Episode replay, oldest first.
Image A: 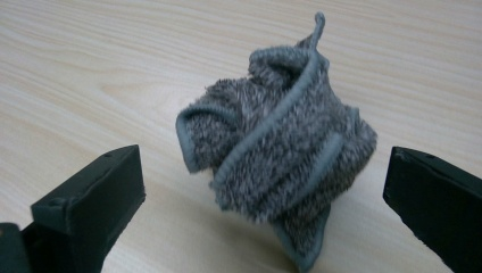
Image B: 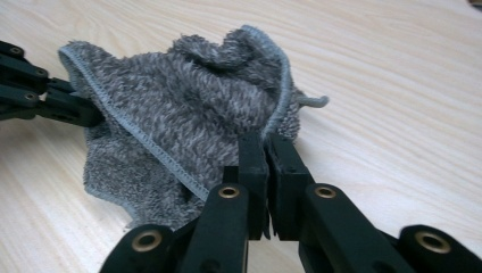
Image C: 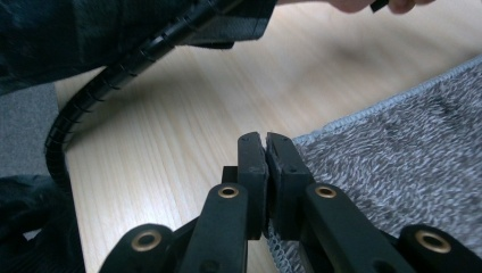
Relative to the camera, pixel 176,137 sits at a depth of 0.166m.
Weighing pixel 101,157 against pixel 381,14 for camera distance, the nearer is pixel 101,157.
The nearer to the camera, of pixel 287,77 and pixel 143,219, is pixel 143,219.
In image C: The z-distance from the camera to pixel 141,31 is 0.127m.
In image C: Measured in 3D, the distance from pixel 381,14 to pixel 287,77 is 0.131m.
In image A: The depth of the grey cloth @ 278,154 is 0.098m.
